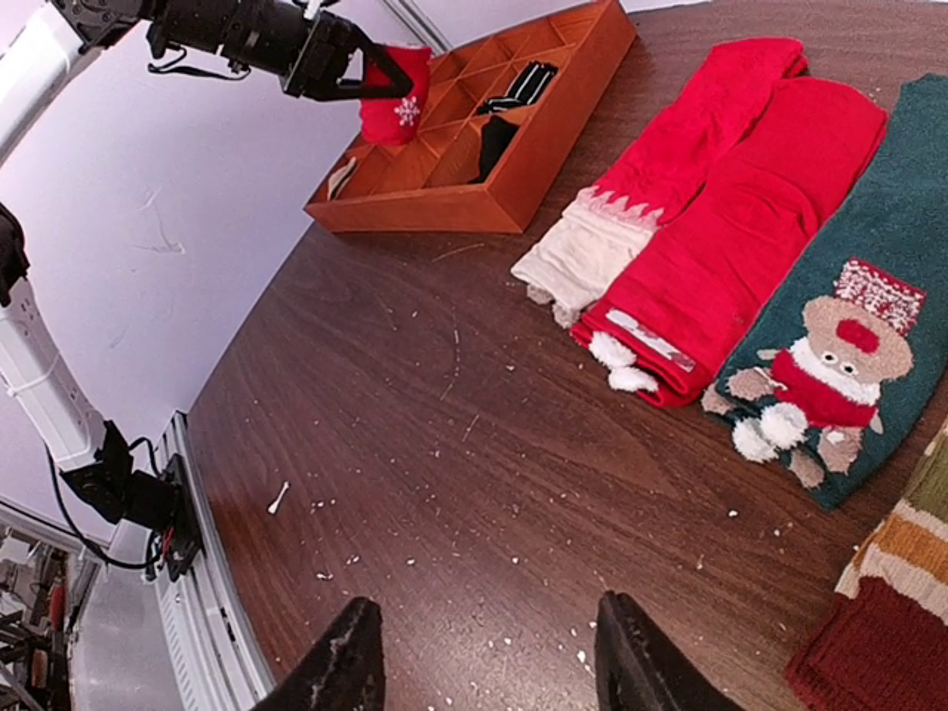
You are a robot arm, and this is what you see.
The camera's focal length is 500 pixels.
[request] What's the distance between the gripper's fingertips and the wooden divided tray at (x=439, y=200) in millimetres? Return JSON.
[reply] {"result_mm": 343}
